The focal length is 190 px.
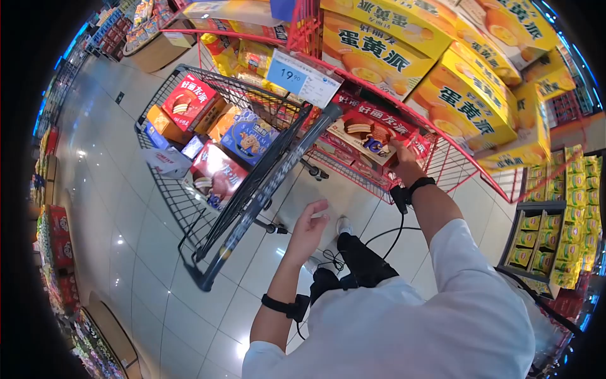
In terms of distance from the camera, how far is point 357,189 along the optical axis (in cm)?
127.7

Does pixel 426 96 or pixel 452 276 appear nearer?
pixel 452 276

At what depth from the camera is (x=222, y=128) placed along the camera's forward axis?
0.77 m

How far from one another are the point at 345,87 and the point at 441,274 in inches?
32.36

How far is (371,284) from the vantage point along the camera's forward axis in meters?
0.55

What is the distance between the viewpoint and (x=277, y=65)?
31.1 centimetres

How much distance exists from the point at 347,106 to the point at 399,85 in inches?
17.07

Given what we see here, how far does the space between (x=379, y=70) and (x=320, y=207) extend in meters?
0.35

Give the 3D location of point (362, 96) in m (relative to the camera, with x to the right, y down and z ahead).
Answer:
(0.186, -0.443, 0.770)

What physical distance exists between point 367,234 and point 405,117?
2.843ft

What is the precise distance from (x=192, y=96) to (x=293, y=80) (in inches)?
24.19

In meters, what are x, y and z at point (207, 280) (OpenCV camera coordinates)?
(-0.250, 0.187, 0.343)

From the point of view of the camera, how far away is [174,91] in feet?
2.00

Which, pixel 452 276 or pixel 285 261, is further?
pixel 285 261

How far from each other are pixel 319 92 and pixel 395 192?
11.57 inches

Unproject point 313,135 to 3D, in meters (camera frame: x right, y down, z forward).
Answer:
(-0.013, -0.116, 0.362)

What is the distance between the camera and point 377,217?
126.9 centimetres

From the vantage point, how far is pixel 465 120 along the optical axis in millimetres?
326

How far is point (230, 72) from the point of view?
0.75 meters

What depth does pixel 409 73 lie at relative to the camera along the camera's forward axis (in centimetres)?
31.1
